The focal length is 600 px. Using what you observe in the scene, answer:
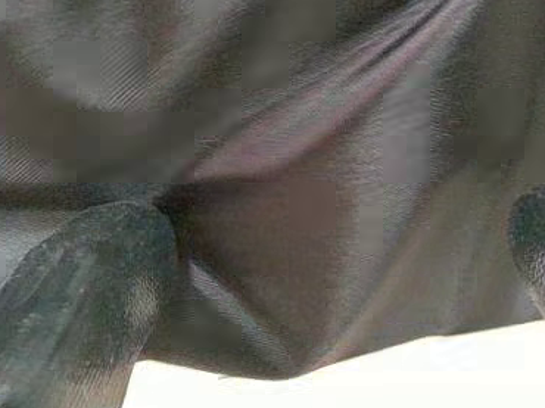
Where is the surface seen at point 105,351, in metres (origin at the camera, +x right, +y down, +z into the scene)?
(-0.020, 0.018, 0.074)

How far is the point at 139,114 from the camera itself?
0.311 feet

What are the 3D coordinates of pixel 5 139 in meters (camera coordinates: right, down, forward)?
(-0.042, -0.010, 0.095)

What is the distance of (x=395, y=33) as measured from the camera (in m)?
0.092

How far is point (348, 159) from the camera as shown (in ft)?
0.328

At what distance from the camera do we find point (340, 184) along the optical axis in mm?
102

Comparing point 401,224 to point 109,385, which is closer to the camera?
point 109,385

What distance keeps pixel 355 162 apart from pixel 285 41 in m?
0.023

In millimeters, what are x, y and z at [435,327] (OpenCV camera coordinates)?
(34, 26, 126)

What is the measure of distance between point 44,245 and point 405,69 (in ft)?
0.196

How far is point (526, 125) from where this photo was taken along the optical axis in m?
0.108

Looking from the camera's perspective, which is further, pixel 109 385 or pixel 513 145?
pixel 513 145

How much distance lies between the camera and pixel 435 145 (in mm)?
101

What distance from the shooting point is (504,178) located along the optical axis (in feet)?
0.368

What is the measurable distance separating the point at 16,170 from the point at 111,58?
2.5 cm

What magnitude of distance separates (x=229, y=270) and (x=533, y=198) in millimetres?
55

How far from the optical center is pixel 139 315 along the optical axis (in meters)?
0.084

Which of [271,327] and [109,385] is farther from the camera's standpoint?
[271,327]

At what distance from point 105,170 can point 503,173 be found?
7.2 cm

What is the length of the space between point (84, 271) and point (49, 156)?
0.031 m

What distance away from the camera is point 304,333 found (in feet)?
0.363
